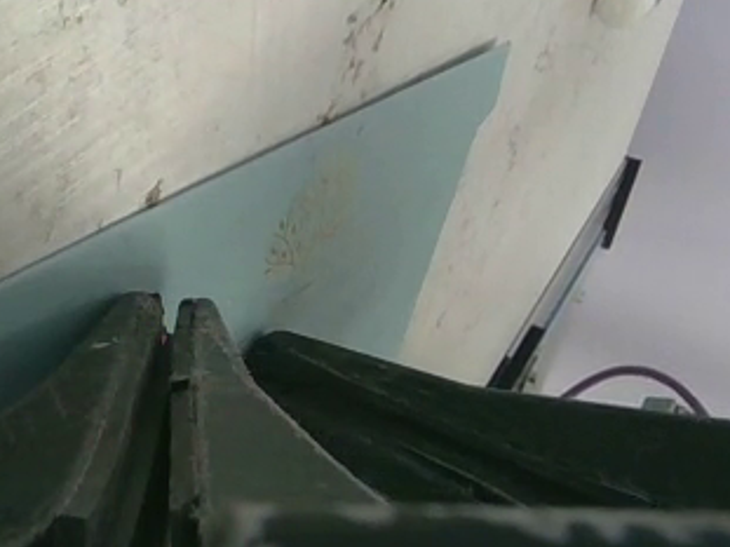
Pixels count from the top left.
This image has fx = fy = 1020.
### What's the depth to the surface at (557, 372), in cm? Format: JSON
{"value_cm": 101.8}

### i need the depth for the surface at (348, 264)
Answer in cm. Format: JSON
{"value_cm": 23.8}

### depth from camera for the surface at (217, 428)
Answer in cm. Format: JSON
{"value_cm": 9.2}

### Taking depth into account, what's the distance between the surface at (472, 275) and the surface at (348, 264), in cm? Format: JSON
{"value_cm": 16.9}

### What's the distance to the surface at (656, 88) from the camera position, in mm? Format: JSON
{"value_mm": 806}

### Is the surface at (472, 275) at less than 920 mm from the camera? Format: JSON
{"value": true}

